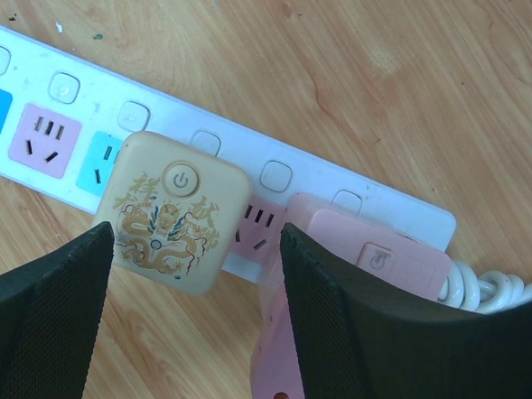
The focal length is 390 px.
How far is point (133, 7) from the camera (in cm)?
23.9
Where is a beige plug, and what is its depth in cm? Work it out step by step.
Position in the image: (173, 211)
Edge pixels: (144, 276), (195, 149)
Apparent size = √((195 − 144)² + (276 − 149)²) = 137 px
Real size ≈ 5.5 cm
Depth = focal length × real size ÷ apparent size = 390 × 5.5 ÷ 137 = 15.7 cm
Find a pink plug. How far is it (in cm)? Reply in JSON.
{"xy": [365, 250], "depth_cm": 15.1}
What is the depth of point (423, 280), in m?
0.152
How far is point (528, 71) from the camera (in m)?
0.232
